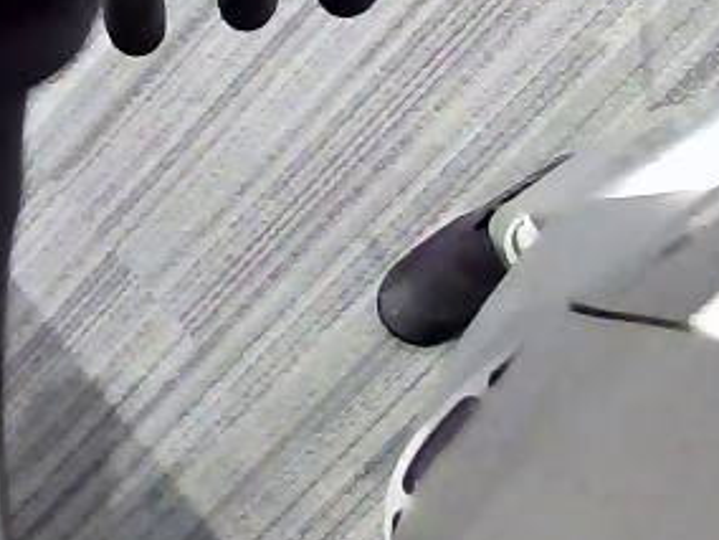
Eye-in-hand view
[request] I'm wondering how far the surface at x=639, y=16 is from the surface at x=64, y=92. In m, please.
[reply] Looks like 0.475 meters.
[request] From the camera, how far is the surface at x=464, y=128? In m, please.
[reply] 0.631 meters from the camera.
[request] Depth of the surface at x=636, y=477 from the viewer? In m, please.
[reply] About 0.168 meters.
